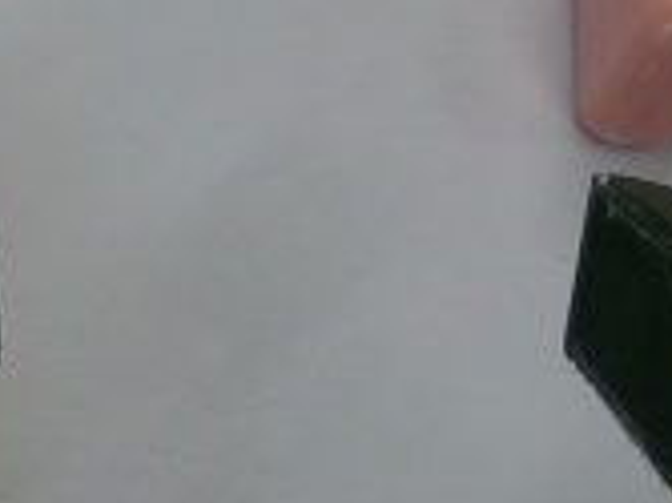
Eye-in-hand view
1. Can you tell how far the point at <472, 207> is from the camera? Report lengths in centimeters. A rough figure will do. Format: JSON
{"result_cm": 23}
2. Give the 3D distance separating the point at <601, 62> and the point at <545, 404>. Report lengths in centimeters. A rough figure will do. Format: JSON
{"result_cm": 9}
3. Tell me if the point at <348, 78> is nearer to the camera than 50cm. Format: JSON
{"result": true}
